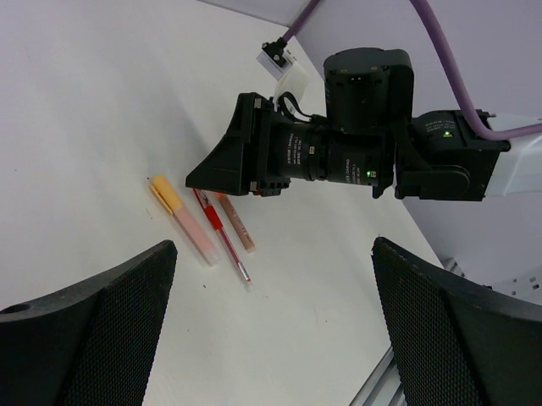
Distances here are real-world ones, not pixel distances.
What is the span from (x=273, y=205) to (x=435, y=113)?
25.4 cm

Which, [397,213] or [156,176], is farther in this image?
[397,213]

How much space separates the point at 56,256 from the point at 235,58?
1.557ft

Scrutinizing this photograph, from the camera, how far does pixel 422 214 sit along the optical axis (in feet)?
2.67

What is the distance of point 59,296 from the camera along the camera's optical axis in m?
0.09

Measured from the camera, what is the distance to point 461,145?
0.862 feet

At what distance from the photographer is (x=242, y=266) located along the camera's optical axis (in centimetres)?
39.5

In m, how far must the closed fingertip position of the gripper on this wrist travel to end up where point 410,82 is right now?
0.18

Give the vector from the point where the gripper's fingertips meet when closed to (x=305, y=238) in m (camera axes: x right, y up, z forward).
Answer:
(0.045, -0.031, 0.346)

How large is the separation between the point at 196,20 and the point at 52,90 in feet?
1.11

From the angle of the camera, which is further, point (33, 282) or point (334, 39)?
point (334, 39)

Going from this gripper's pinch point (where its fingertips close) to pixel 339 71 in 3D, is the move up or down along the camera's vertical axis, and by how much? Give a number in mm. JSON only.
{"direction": "up", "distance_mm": 119}

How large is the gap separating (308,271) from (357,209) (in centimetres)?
21.7

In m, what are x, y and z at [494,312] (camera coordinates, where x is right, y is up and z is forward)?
(0.046, -0.023, 0.070)

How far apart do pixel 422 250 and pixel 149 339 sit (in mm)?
702

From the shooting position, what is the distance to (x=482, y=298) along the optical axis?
0.08 m

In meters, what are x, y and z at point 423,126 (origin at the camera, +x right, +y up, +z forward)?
(0.129, 0.069, 0.290)

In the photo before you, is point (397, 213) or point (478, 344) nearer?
point (478, 344)

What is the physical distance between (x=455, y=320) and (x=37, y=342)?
9.1 centimetres

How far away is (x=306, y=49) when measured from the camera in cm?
90.9

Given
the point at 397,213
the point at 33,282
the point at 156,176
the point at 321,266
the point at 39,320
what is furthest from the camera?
the point at 397,213

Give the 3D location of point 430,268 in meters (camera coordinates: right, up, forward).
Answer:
(0.050, -0.021, 0.107)

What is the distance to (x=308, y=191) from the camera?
558mm

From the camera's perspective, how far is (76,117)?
14.00 inches

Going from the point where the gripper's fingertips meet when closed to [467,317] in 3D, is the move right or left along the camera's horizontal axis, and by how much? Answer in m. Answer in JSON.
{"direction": "right", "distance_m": 0.046}

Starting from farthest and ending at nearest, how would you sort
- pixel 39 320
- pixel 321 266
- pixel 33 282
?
pixel 321 266 → pixel 33 282 → pixel 39 320

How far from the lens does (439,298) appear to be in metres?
0.09
